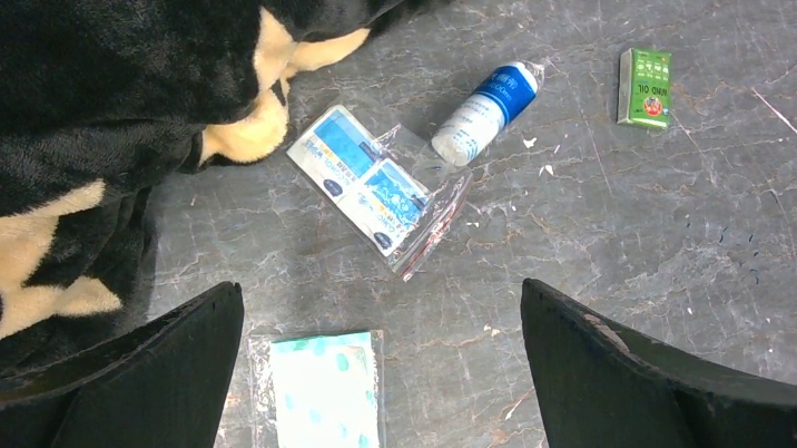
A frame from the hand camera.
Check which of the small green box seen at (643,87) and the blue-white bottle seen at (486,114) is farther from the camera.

The small green box

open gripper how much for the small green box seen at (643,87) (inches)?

1.5 inches

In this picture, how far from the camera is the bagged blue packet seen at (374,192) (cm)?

33.0 centimetres

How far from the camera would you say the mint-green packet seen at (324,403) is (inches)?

12.5 inches

